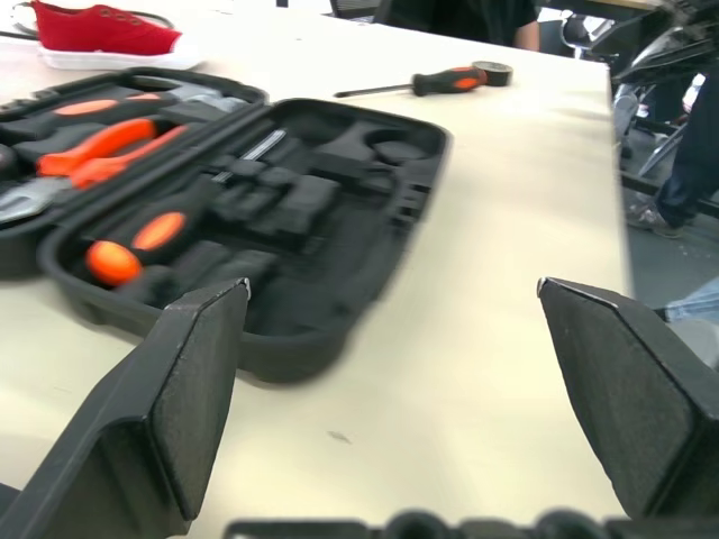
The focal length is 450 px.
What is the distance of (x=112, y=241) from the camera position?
0.19 meters

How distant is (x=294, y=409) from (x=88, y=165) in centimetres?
18.0

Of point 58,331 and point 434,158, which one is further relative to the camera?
point 434,158

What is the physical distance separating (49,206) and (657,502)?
249 mm

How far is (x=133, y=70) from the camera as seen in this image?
369 millimetres

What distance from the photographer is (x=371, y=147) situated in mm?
307

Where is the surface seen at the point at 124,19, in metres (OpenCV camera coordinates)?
(-0.246, -0.263, 0.464)

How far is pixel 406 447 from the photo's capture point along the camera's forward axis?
0.507 feet

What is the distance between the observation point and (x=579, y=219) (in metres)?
0.29

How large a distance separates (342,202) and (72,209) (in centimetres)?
13.3

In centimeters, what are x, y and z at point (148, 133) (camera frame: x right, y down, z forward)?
(-13.9, -9.1, 29.5)

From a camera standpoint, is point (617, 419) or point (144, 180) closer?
point (617, 419)

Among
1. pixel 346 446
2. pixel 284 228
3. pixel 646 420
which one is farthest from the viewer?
pixel 284 228

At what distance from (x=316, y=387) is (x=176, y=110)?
9.58 inches

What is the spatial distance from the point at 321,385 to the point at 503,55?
2.124 ft

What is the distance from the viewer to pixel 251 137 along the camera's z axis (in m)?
0.30

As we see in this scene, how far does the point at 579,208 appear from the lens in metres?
0.30

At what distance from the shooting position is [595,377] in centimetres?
8.1

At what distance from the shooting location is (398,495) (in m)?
0.14

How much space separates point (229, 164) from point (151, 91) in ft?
0.53

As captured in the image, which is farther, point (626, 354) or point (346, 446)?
point (346, 446)

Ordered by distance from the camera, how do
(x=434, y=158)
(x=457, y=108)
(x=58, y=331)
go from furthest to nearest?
(x=457, y=108) > (x=434, y=158) > (x=58, y=331)

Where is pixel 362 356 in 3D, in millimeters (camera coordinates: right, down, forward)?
(2, 36, 185)
